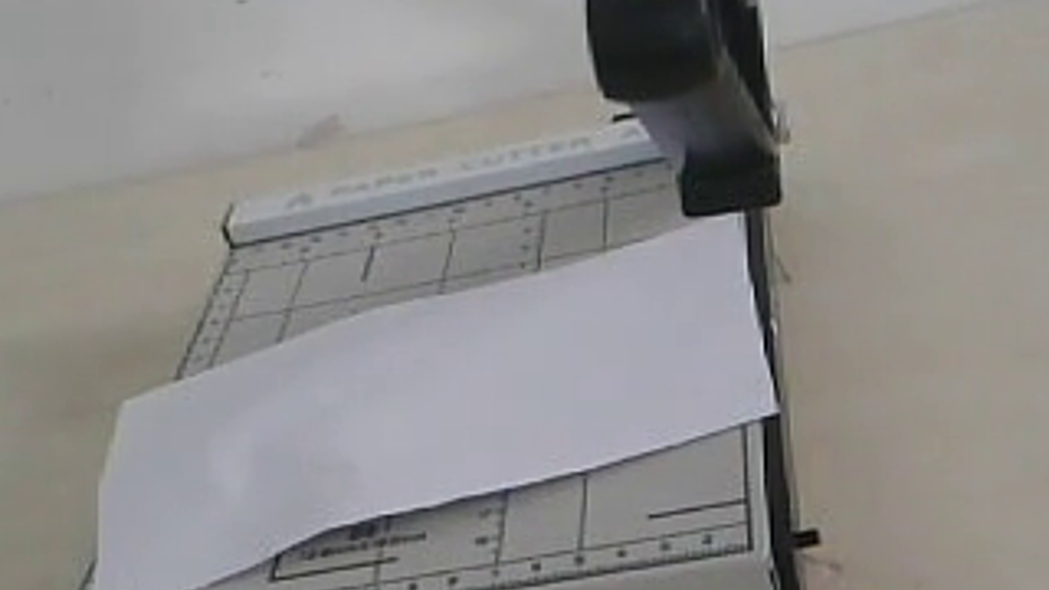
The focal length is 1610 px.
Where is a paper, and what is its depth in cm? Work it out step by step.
Location: (431, 401)
Edge pixels: (100, 505), (753, 309)
Size in pixels = sqrt((753 - 100)^2 + (505 - 309)^2) = 682 px
Physical size: about 18.3 cm
Distance from the camera = focal length * physical size / size in pixels = 1610 * 18.3 / 682 = 43.2 cm
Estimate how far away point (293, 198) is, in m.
0.555
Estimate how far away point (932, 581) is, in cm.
39.0
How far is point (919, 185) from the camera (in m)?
0.545
